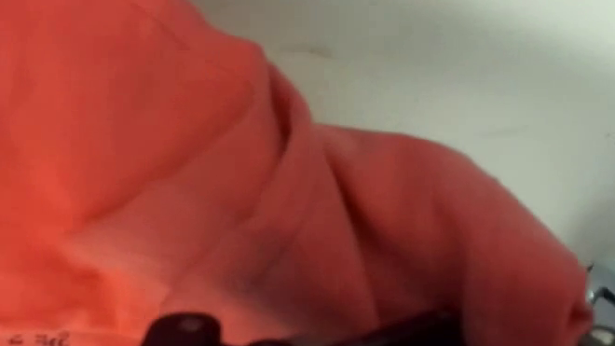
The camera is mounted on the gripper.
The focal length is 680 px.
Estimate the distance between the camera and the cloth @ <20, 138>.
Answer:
Looks like 16 cm.
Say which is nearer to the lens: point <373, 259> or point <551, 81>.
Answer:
That's point <373, 259>.
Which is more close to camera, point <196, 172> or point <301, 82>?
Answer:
Point <196, 172> sits closer.
